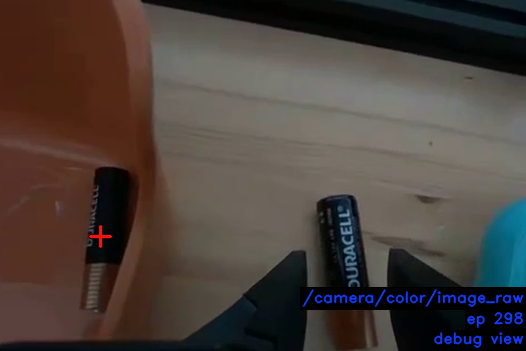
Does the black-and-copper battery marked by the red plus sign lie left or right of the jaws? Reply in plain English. left
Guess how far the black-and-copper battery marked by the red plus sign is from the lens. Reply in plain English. Looks like 10.7 cm.
